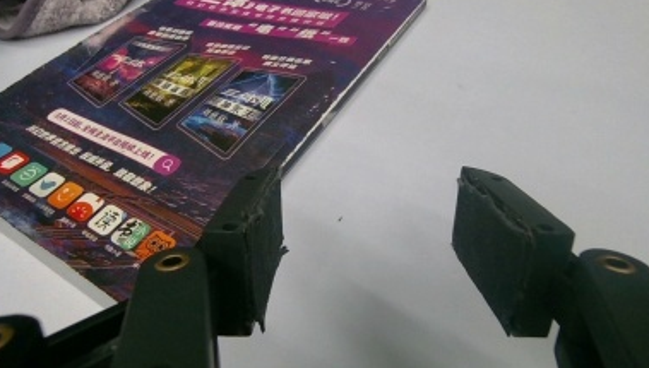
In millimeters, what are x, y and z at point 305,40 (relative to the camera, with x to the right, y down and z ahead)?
(-12, -91, 236)

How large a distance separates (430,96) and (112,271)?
6.66 inches

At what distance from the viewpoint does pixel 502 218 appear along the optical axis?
77 mm

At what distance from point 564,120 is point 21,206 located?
256 mm

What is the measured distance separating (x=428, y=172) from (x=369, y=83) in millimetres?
74

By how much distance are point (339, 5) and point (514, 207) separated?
230 millimetres

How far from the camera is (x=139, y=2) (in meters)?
0.315

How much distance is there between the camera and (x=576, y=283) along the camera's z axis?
2.56 inches

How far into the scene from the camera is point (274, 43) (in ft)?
0.778

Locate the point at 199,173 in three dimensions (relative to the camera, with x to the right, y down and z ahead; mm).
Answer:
(-56, -5, 171)

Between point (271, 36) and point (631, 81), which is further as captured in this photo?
point (271, 36)

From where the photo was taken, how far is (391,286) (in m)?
0.134

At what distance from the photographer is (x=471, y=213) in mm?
90

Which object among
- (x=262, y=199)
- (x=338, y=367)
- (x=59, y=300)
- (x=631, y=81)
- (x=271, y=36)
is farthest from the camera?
(x=271, y=36)

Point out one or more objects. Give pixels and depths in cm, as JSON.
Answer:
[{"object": "book", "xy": [173, 106], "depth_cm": 20.5}]

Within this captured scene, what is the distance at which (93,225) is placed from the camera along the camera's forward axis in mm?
158

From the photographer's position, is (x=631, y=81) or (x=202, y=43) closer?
(x=631, y=81)

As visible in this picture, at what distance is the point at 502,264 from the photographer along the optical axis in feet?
0.253
